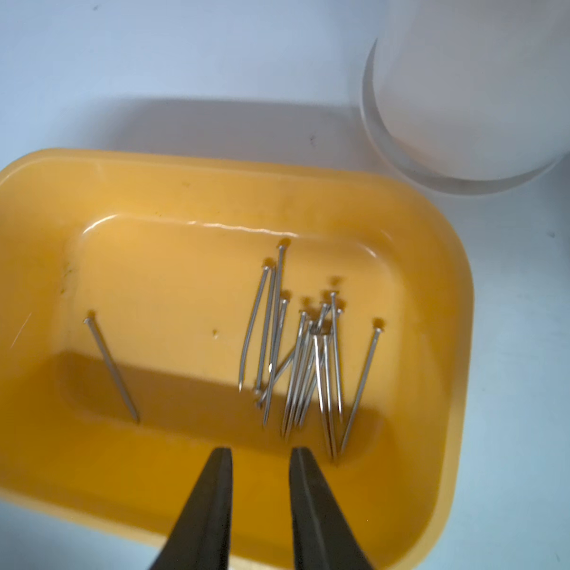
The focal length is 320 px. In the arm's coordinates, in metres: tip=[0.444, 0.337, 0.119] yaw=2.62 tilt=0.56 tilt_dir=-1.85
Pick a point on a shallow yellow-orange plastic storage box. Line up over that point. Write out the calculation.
Shallow yellow-orange plastic storage box: at (138, 238)
Going straight down, the gripper lands at: (286, 384)
Gap right in the image ≈ -0.099 m
Gap up in the image ≈ 0.087 m
Image right, in the arm's axes = (cos(yaw), sin(yaw)) = (cos(2.62), sin(2.62)) = (-0.867, 0.498)
Image up, in the arm's axes = (-sin(yaw), cos(yaw)) = (-0.498, -0.867)
Move = gap right × image right + gap up × image up = -0.099 × (-0.867, 0.498) + 0.087 × (-0.498, -0.867) = (0.043, -0.125) m
Target = tip + move = (0.444, 0.337) + (0.043, -0.125) = (0.487, 0.212) m
Length of the move = √(0.043² + (-0.125)²) = 0.132 m
Lined up already (within 0.02 m)? 0.132 ≥ 0.02, so no
